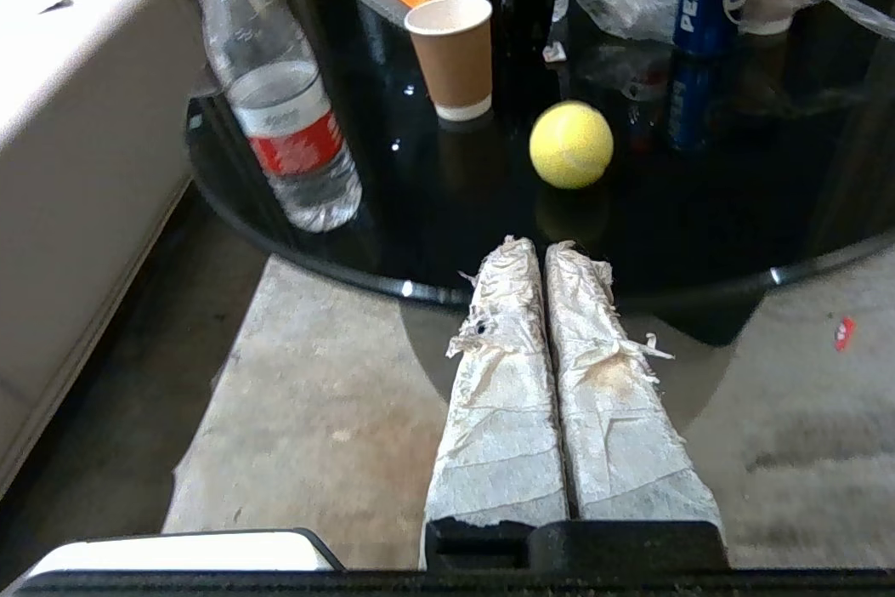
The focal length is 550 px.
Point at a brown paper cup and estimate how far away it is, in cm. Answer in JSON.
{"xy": [454, 57], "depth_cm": 49.4}
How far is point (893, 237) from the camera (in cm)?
38.3
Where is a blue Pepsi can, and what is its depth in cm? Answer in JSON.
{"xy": [699, 19], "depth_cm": 54.3}
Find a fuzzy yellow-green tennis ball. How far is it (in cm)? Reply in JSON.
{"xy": [571, 145], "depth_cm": 41.4}
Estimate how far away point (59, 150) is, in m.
0.756
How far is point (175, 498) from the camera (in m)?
0.784
